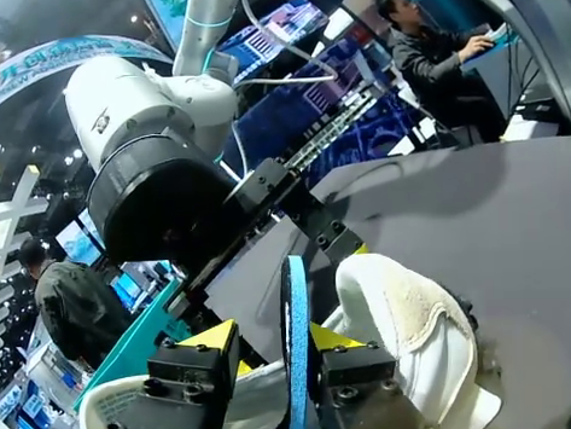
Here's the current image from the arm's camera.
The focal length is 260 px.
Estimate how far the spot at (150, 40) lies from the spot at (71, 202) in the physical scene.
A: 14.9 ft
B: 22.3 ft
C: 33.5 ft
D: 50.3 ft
A
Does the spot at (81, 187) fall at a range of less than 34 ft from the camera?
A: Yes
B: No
A
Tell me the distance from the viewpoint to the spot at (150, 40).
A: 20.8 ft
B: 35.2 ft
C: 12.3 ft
C
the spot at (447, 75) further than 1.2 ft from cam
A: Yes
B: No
A
